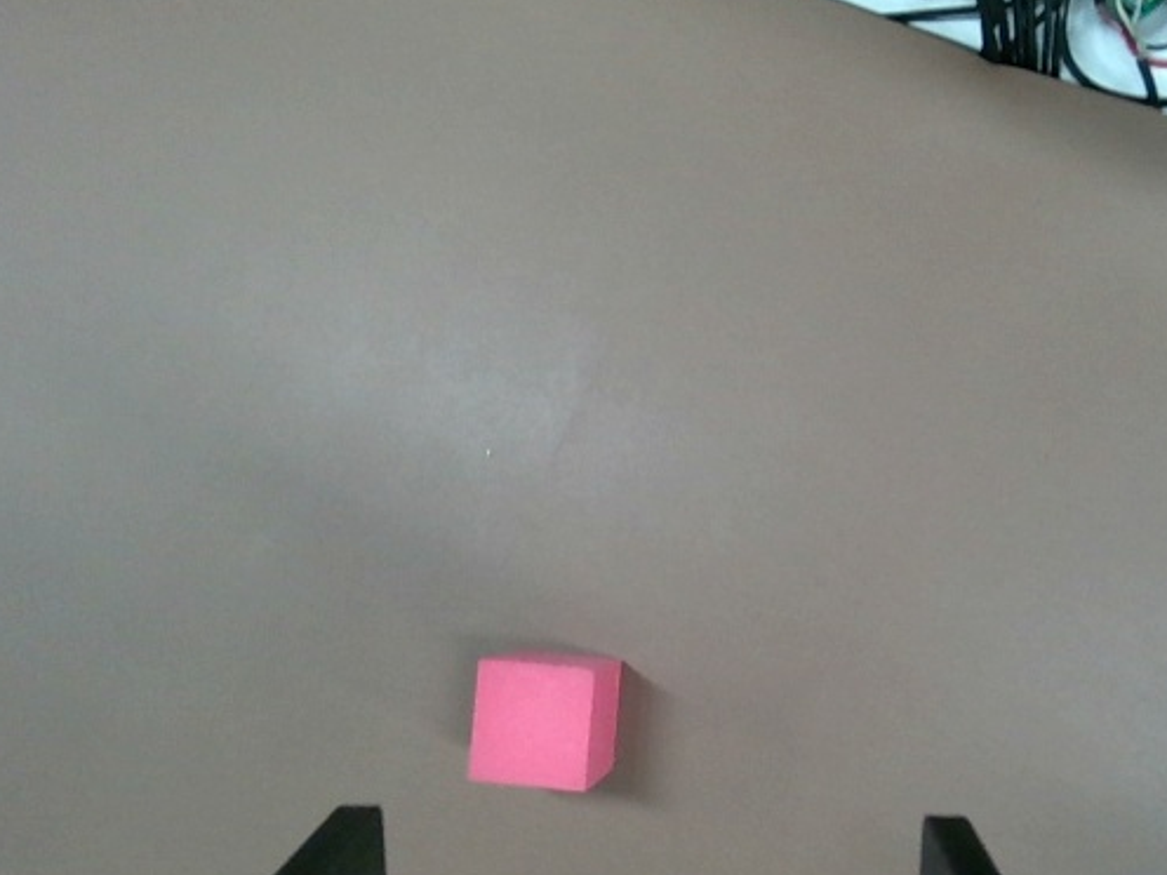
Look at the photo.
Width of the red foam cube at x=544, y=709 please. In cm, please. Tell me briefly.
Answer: The real-world width of the red foam cube at x=544, y=709 is close to 7.2 centimetres.
